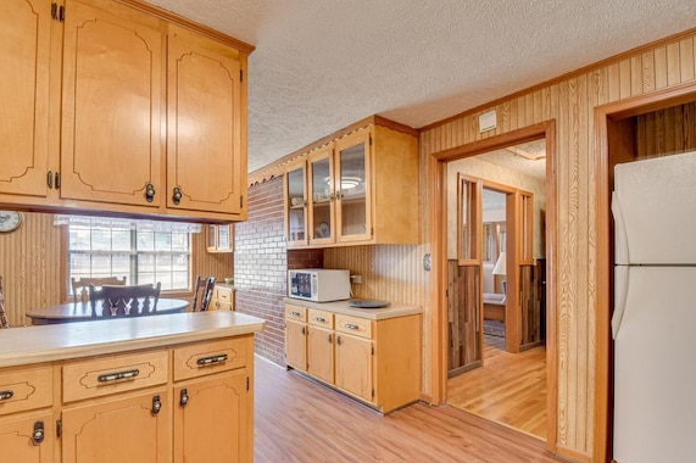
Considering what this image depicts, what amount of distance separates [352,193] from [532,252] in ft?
10.1

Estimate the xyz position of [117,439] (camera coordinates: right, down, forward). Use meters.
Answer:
(-0.97, 0.88, 1.43)

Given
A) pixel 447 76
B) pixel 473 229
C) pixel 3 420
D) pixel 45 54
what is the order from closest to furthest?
pixel 3 420
pixel 45 54
pixel 447 76
pixel 473 229

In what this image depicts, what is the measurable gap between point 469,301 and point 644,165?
2.30m

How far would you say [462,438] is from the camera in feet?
8.19

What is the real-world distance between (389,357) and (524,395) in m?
1.41

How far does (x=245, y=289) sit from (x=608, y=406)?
3.93 m

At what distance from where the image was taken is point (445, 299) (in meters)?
3.09

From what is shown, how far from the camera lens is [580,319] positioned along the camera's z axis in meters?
2.24

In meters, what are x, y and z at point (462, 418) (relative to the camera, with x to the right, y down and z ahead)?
(0.91, 1.49, 2.79)

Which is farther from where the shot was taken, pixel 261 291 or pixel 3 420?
pixel 261 291

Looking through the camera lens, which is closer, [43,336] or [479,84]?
[43,336]

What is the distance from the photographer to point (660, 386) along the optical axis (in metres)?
1.92

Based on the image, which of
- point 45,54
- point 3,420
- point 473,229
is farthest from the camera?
point 473,229

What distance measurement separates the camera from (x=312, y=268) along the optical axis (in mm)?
4171

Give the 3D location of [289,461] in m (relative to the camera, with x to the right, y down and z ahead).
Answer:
(-0.37, 1.45, 2.18)

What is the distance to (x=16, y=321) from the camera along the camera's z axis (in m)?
4.23

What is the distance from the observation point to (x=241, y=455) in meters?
1.77

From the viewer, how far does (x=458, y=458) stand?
7.34ft

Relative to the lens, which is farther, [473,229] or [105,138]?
[473,229]

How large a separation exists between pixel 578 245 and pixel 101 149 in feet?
8.96

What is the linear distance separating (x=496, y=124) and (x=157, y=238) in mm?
5536

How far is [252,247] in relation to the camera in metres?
4.57
